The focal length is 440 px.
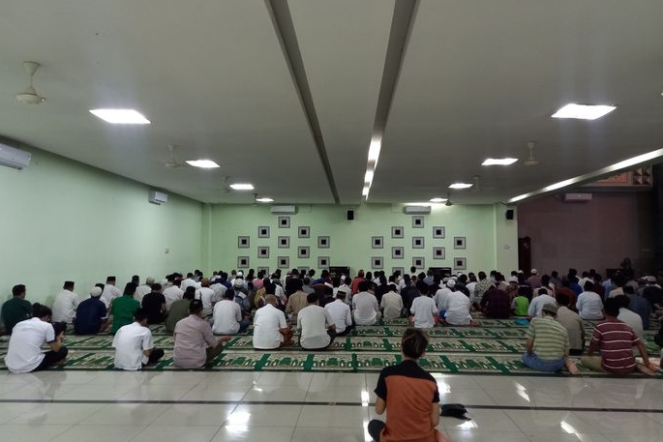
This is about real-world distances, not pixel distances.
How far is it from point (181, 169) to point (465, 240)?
1167cm

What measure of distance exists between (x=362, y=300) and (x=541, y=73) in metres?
5.54

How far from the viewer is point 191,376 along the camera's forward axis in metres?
5.49

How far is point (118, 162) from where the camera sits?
9593 mm

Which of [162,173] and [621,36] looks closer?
[621,36]

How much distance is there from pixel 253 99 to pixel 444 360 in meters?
4.50

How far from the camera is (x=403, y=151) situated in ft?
27.0

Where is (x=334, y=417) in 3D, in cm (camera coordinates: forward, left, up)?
(421, -3, -189)

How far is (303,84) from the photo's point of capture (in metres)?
5.30

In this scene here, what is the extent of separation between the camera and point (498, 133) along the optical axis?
22.8 ft

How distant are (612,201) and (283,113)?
16800 millimetres

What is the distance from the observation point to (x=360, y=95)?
5.11 metres

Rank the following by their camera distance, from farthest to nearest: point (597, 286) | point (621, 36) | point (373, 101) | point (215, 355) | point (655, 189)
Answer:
point (655, 189) → point (597, 286) → point (215, 355) → point (373, 101) → point (621, 36)

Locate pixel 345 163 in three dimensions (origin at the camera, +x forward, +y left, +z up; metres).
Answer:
(9.24, -0.29, 1.22)

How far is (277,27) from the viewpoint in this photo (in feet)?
12.3

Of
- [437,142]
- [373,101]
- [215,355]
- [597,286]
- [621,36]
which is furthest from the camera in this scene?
[597,286]

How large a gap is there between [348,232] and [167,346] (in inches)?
447

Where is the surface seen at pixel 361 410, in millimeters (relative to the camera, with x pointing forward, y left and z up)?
(4381, -302, -1899)

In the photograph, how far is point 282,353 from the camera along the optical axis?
659 centimetres

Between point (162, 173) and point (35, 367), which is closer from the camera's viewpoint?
point (35, 367)

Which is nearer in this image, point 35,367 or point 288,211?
point 35,367

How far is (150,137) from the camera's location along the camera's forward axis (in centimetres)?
737

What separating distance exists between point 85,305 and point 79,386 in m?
3.23
